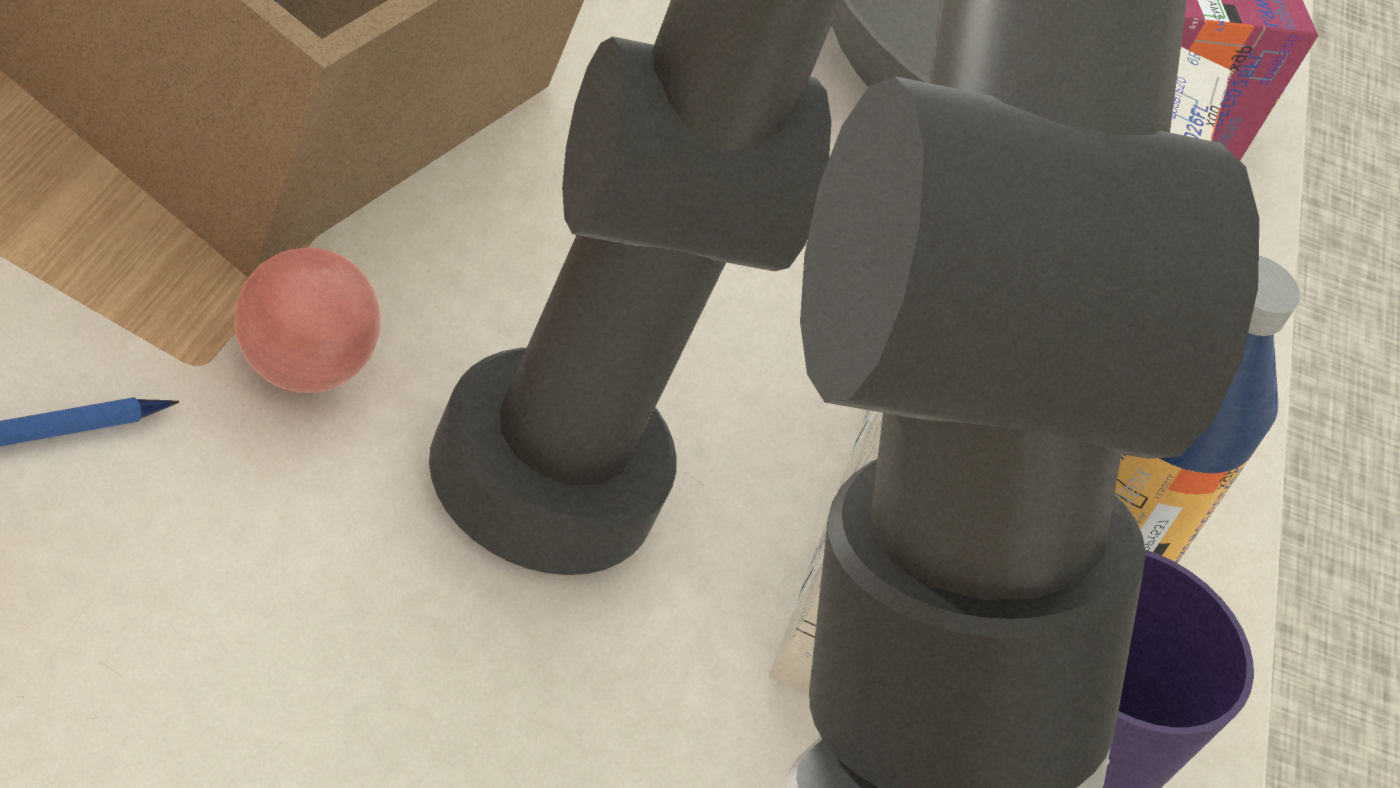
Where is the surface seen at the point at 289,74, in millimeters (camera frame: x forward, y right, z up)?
(1304, -157, 122)

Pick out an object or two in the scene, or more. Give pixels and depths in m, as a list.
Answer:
- ball (307, 320): 1.302 m

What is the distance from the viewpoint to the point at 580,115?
4.037ft

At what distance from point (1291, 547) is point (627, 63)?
134.0 centimetres

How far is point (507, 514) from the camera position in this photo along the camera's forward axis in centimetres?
130.0

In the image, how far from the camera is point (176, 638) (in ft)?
4.081

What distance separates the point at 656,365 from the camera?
126.6 centimetres

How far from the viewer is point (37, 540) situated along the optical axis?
125.2cm

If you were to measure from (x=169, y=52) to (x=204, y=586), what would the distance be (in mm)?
220

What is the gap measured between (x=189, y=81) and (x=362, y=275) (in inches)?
4.12

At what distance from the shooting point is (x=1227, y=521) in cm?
147.2

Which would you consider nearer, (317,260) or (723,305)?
(317,260)

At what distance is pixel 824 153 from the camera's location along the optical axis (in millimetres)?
1198

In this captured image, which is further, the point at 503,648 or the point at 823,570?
the point at 503,648

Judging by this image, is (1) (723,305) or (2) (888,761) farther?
(1) (723,305)

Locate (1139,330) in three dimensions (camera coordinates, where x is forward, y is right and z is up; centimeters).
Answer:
(71.3, 9.2, 1.3)

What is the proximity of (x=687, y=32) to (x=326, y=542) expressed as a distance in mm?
261

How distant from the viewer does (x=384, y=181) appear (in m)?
1.423
